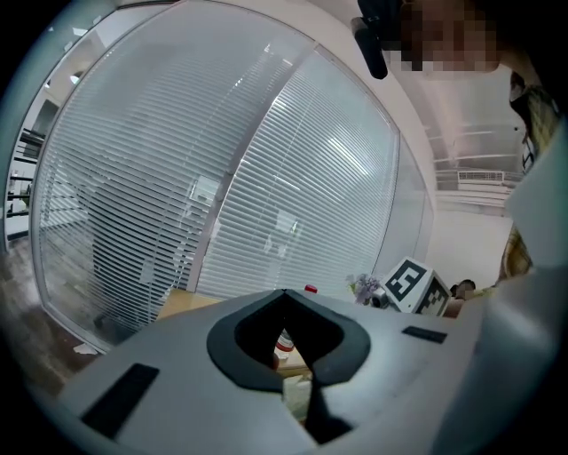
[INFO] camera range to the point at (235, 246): 18.7 inches
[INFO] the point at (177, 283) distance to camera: 15.3 inches
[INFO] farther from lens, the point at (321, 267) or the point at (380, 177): The point at (380, 177)
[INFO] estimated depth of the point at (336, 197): 25.4 inches
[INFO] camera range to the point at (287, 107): 19.3 inches
